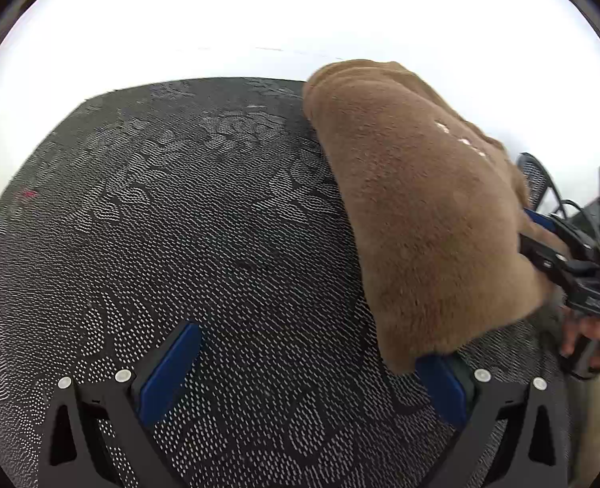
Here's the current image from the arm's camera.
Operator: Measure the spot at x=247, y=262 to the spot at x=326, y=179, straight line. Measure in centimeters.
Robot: around 10.3 cm
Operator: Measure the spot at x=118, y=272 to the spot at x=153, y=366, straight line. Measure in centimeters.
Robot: around 7.8 cm
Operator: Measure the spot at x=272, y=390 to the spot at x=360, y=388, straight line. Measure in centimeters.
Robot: around 4.6 cm
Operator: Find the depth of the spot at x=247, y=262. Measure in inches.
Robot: around 5.5 in
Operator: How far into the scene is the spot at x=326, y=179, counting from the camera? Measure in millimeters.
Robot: around 200 mm
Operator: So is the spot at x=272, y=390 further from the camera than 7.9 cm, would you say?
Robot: yes
